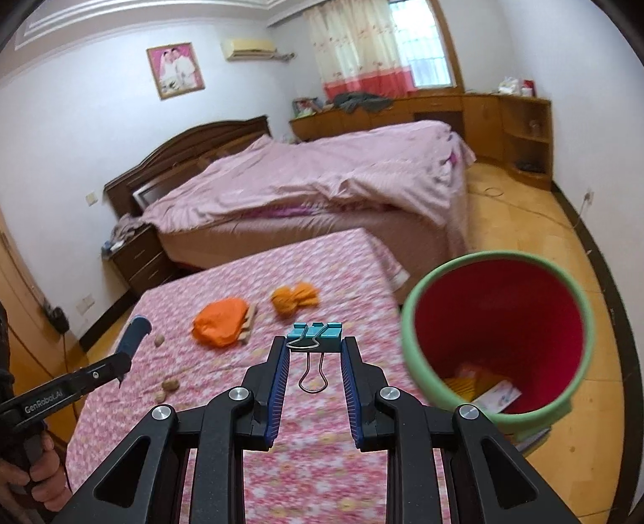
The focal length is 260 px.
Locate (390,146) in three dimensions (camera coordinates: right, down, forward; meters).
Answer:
(0.389, -0.654, 1.333)

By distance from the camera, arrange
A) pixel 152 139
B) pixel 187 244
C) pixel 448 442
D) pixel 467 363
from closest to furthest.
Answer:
1. pixel 448 442
2. pixel 467 363
3. pixel 187 244
4. pixel 152 139

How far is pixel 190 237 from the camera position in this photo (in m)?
1.401

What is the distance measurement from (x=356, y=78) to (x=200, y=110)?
6.571ft

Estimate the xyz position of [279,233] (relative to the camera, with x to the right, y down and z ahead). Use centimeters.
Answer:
(-16.4, -11.0, 101.1)

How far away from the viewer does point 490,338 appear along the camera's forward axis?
35.7 centimetres

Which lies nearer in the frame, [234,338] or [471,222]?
[234,338]

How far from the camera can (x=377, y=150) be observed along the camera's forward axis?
1.322 m

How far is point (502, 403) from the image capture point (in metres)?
0.302

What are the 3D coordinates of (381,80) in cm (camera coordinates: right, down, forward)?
(75.5, -230.6, 264.7)

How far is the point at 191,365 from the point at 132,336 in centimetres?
17.8

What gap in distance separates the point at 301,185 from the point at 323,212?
16.5 cm

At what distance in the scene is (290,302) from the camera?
1.165 ft

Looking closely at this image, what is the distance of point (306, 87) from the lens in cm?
321.2

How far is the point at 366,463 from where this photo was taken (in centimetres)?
16.8

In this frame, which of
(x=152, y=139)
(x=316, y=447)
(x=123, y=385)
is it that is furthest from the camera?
(x=152, y=139)

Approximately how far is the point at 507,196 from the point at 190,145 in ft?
9.224

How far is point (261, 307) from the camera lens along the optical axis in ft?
1.287

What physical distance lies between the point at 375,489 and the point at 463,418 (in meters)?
0.159

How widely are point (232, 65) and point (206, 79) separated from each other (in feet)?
1.569

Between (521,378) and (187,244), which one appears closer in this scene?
(521,378)

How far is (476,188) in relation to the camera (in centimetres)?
186.0

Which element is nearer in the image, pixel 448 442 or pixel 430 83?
pixel 448 442
